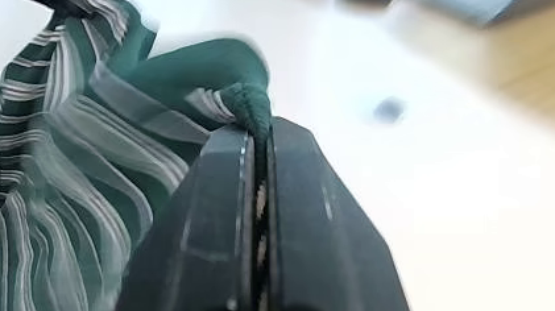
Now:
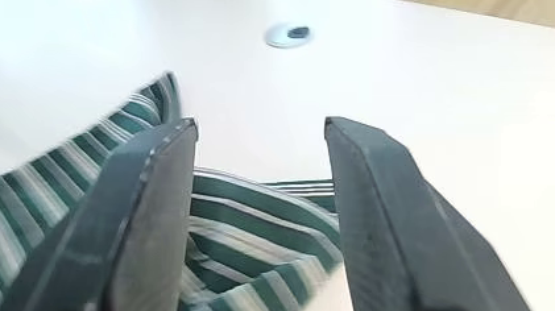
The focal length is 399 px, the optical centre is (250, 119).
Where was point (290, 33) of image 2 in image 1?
[384, 106]
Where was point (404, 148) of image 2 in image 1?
on the gripper
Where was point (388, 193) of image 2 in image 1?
on the gripper
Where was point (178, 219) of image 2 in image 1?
on the gripper
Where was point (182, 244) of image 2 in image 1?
on the gripper
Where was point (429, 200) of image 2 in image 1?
on the gripper
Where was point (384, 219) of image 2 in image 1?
on the gripper
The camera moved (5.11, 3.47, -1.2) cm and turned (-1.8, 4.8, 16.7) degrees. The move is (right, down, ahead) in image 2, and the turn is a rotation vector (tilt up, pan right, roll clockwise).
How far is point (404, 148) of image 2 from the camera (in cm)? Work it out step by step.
Same point in image 1: it moves with the camera, so can't triangulate
Depth by eye ≈ 7.4 cm
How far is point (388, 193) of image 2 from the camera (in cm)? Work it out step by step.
Same point in image 1: it moves with the camera, so can't triangulate
Depth by eye ≈ 6.4 cm
